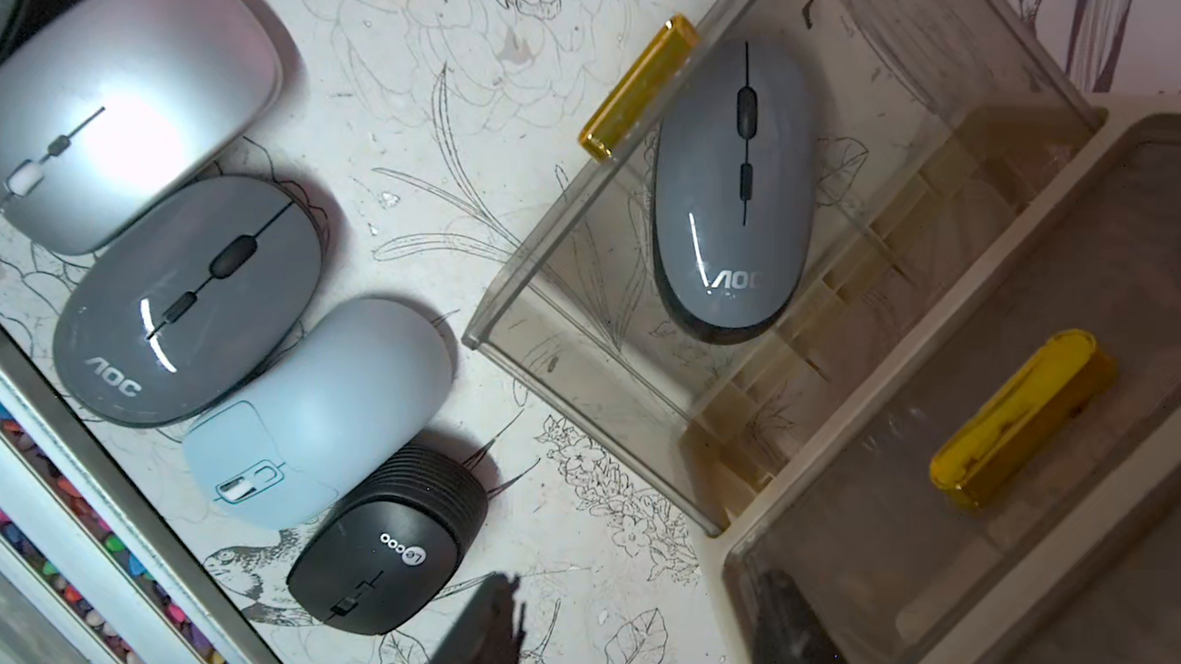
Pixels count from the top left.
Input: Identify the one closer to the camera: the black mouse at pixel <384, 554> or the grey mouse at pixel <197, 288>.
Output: the grey mouse
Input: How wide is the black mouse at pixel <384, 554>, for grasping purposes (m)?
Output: 0.057 m
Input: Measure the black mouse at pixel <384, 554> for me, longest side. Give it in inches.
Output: 3.7 in
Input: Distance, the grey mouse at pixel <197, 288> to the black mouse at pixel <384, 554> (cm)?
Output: 12.4 cm
